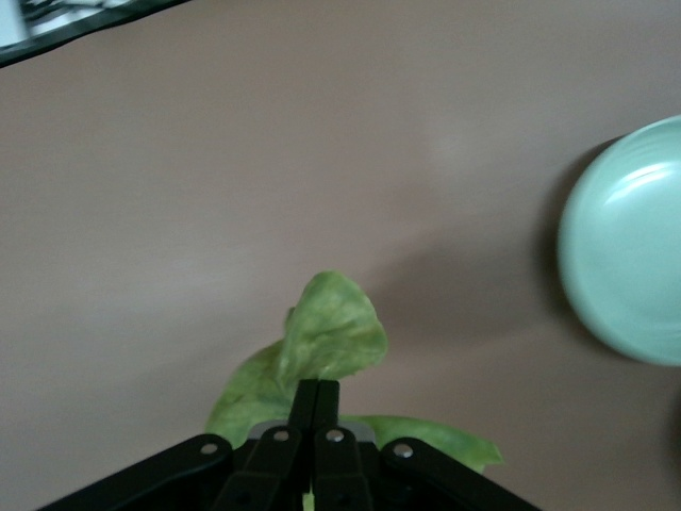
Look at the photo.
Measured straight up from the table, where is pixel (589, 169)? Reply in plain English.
Its height is 1.8 cm.
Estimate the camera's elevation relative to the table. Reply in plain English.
It's 36.0 cm up.
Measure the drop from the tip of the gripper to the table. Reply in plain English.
The drop is 20.1 cm.
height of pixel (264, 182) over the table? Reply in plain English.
It's 0.0 cm up.
